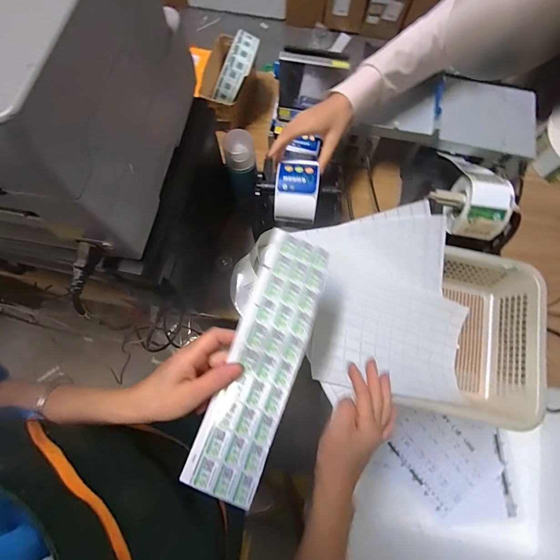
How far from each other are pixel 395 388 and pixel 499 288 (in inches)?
11.21

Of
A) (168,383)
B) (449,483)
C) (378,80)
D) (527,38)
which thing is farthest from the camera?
(449,483)

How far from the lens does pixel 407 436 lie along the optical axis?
781mm

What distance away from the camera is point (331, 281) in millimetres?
514

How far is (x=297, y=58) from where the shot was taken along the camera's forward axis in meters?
0.57

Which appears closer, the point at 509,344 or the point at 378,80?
the point at 378,80

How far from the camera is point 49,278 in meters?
0.65

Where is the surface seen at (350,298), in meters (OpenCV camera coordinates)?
(0.115, 0.030, 0.525)

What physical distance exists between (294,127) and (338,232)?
174 mm

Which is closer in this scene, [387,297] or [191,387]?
[191,387]

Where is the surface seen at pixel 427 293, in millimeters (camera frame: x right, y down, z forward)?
(263, 25, 572)

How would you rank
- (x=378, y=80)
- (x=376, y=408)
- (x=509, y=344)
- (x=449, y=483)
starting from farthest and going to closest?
(x=449, y=483) > (x=509, y=344) > (x=378, y=80) > (x=376, y=408)

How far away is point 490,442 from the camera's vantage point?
0.79 metres

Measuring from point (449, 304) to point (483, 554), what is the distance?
56.6cm

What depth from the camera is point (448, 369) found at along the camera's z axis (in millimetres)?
567

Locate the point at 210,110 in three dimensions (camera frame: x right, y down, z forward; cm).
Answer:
(-10.0, -24.2, 46.0)

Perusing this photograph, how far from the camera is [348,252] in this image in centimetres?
53.0

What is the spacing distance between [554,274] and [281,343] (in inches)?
24.90

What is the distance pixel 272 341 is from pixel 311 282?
0.268 ft

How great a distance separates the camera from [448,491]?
2.500ft

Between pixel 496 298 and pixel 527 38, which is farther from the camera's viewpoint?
pixel 527 38

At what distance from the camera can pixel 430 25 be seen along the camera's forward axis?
502 millimetres

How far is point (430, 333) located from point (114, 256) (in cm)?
51.4
